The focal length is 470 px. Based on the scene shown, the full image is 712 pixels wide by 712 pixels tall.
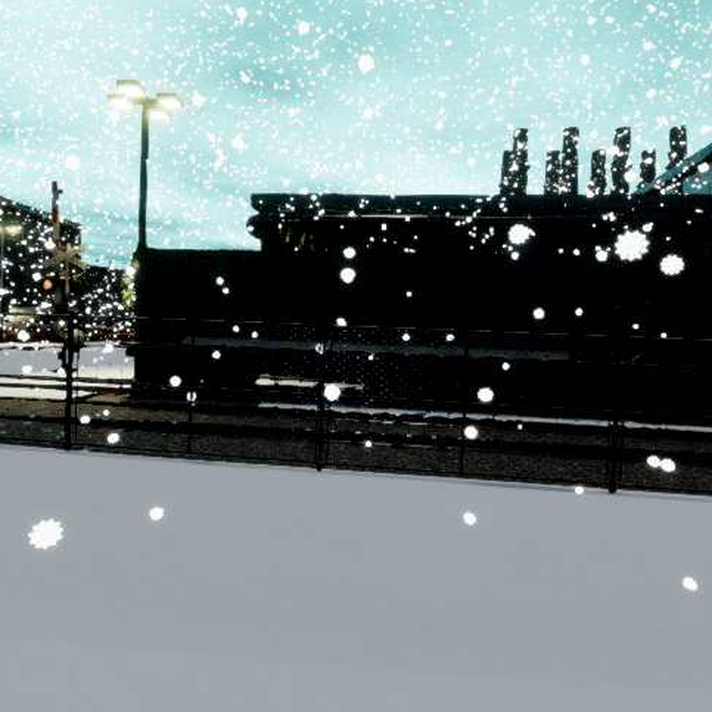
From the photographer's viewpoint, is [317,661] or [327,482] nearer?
[317,661]

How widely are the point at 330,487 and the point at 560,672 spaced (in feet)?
11.4

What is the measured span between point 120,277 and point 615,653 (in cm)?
8504

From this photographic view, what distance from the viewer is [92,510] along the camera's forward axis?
5.30 m

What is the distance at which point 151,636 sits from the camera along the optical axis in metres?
3.71

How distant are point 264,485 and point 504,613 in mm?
3391

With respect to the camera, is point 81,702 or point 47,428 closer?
point 81,702

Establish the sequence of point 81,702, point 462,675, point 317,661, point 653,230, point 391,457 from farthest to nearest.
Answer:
point 653,230 → point 391,457 → point 317,661 → point 462,675 → point 81,702

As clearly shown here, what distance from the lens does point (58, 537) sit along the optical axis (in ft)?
7.47

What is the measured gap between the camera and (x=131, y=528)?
501cm

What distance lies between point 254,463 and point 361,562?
3.15 metres

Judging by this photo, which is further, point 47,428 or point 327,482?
point 47,428

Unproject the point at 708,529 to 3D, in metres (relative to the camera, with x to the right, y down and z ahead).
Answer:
(3.99, 1.96, 5.47)

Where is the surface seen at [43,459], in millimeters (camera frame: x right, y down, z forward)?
(-4738, 1556, 7152)

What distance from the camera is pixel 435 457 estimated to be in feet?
25.1

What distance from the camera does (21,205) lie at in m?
51.3

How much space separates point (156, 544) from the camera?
15.7 ft

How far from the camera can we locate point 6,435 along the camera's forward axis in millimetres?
8002

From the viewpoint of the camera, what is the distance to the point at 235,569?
177 inches

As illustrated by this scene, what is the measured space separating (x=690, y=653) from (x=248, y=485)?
15.7ft

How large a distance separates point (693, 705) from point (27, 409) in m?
11.6

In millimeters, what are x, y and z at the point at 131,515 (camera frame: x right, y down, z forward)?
(-2451, 1733, 5192)

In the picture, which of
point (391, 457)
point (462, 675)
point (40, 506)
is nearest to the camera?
point (462, 675)
